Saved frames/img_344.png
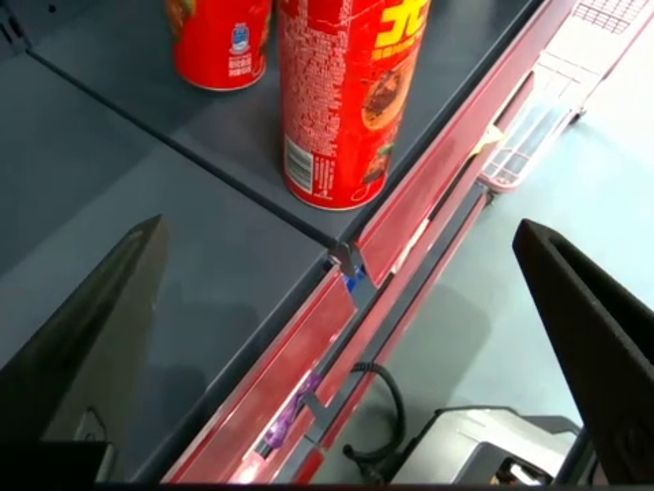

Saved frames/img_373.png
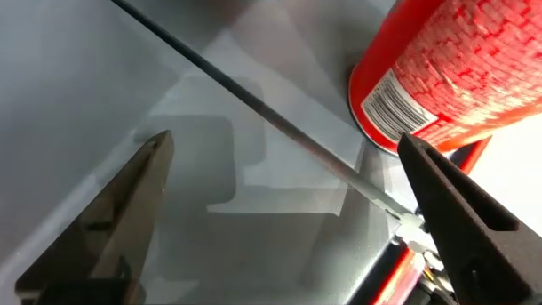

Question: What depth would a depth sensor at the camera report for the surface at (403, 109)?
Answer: Maybe 11.4 centimetres.

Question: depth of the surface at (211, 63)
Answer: Somewhere near 16.1 centimetres.

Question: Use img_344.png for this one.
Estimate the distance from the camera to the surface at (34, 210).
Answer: It's about 26.4 centimetres away.

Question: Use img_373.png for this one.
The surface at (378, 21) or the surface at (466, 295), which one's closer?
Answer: The surface at (466, 295), by the look of it.

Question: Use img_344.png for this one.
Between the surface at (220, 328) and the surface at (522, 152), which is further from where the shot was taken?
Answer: The surface at (522, 152) lies farther out.

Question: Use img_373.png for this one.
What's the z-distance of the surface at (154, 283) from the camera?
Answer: Roughly 13.2 centimetres.

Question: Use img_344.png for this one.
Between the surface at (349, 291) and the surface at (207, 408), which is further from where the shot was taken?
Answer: The surface at (349, 291) is further.

